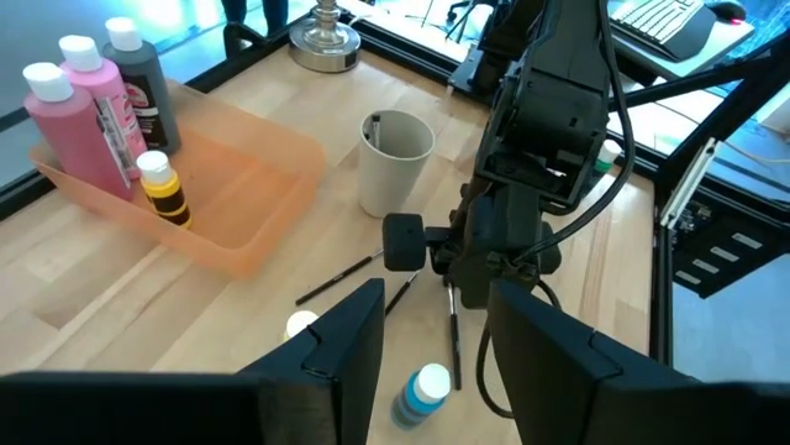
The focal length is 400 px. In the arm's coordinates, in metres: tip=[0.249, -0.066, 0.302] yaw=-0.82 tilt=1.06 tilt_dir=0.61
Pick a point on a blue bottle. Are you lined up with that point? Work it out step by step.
Blue bottle: at (421, 397)
Spot straight below the gripper: below the picture
Offset right in the picture: about 0.065 m
Offset up in the picture: about 0.043 m
Picture right, in the arm's axes = (cos(yaw), sin(yaw)) = (cos(-0.82), sin(-0.82)) = (0.682, -0.731)
Picture up, in the arm's axes = (-sin(yaw), cos(yaw)) = (0.731, 0.682)
Move = offset right * picture right + offset up * picture up = 0.065 * (0.682, -0.731) + 0.043 * (0.731, 0.682) = (0.076, -0.018) m
Goal = tip + move = (0.249, -0.066) + (0.076, -0.018) = (0.325, -0.084) m
Distance to move = sqrt(0.076^2 + (-0.018)^2) = 0.078 m
Lined up (within 0.02 m)? 0.078 >= 0.02, so no
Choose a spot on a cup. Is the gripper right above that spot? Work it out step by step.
Cup: at (393, 160)
Spot straight below the gripper: below the picture
Offset right in the picture: about 0.029 m
Offset up in the picture: about 0.272 m
Picture right, in the arm's axes = (cos(yaw), sin(yaw)) = (cos(-0.82), sin(-0.82)) = (0.682, -0.731)
Picture up, in the arm's axes = (-sin(yaw), cos(yaw)) = (0.731, 0.682)
Move = offset right * picture right + offset up * picture up = 0.029 * (0.682, -0.731) + 0.272 * (0.731, 0.682) = (0.219, 0.164) m
Goal = tip + move = (0.249, -0.066) + (0.219, 0.164) = (0.468, 0.098) m
Distance to move = sqrt(0.219^2 + 0.164^2) = 0.274 m
Lined up (within 0.02 m)? 0.274 >= 0.02, so no
